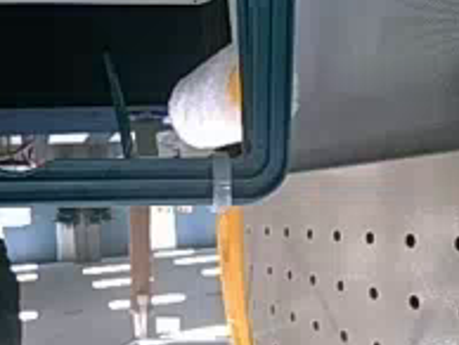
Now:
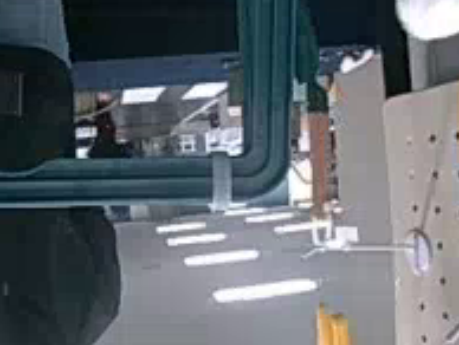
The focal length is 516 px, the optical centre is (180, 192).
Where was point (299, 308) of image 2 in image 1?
out of view
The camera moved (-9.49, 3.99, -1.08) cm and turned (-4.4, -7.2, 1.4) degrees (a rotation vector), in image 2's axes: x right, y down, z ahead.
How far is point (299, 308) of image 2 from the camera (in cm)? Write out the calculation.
Same point in image 1: out of view, so can't triangulate
Depth by eye ≈ 425.7 cm
